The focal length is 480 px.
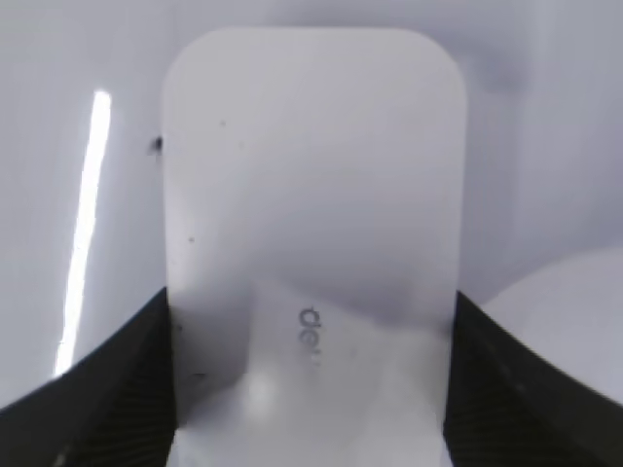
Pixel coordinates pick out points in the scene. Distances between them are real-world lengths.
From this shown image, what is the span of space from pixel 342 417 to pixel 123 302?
7.5 centimetres

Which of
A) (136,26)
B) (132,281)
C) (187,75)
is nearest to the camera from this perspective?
(187,75)

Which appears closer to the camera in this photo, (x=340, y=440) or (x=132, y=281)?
(x=340, y=440)

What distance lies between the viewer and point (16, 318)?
0.478 feet

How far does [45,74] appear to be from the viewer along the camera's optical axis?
0.12 meters

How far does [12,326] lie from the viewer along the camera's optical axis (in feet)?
0.48

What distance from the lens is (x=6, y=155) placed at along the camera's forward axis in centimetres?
13.0

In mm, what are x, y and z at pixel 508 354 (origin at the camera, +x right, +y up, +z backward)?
(34, -24, -84)

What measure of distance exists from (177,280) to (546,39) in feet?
0.32

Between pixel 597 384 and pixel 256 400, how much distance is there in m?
0.09

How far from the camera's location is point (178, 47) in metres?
0.12

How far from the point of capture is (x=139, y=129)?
126 mm

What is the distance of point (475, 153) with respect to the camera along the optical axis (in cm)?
11.6

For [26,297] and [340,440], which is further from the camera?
[26,297]

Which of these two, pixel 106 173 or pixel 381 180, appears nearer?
pixel 381 180

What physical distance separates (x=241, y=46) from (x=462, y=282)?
3.15 inches

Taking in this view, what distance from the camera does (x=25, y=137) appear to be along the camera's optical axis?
129 millimetres

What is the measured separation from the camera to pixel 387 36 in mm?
93

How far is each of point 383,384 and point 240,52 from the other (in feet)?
0.24

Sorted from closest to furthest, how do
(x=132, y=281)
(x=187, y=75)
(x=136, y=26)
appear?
(x=187, y=75), (x=136, y=26), (x=132, y=281)

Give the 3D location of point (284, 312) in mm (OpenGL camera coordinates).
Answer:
(-6, -20, -100)

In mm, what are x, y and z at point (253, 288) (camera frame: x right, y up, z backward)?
(-12, -15, -99)

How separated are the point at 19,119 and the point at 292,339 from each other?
94 mm
